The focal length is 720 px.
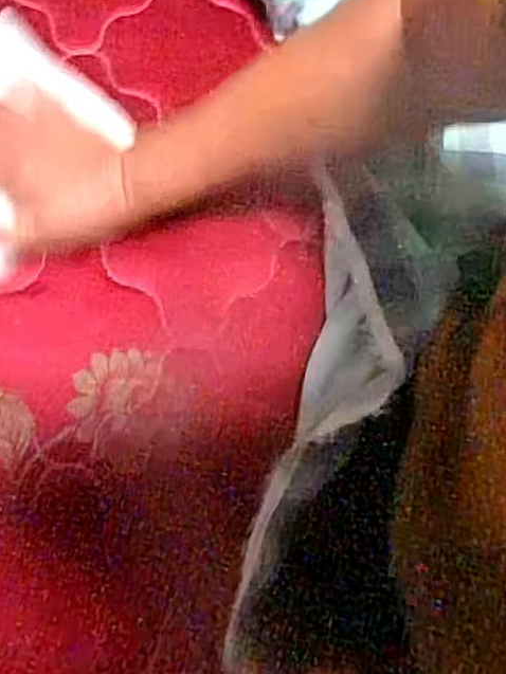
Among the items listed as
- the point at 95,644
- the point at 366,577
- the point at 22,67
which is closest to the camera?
the point at 366,577

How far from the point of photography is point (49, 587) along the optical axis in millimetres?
445

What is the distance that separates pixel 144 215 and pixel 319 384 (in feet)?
0.522

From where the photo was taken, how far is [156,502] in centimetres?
46.6

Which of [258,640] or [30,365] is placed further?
[30,365]

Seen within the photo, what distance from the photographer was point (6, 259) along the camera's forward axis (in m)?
0.453

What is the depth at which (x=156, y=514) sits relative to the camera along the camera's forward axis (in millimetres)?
466

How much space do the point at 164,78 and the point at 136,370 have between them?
0.740 ft

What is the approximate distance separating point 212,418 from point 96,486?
0.084 metres

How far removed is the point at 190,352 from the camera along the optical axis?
1.563ft

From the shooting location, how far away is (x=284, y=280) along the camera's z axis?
19.51 inches

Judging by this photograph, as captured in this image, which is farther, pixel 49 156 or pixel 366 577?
pixel 49 156

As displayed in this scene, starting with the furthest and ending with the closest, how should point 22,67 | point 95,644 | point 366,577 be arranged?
1. point 22,67
2. point 95,644
3. point 366,577

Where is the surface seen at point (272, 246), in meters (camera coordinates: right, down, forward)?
(0.013, -0.064, 0.499)

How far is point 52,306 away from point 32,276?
24 mm

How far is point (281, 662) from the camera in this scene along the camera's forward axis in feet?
1.239

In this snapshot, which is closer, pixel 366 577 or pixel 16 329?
pixel 366 577

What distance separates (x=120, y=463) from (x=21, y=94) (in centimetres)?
26.5

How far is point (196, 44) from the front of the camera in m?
0.533

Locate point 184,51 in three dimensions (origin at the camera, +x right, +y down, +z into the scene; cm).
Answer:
(-5.3, -22.1, 53.1)

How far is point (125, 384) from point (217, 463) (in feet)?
0.255

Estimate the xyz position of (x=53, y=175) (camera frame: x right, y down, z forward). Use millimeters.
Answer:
(-136, -110, 469)

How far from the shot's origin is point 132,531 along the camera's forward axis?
46.3 centimetres
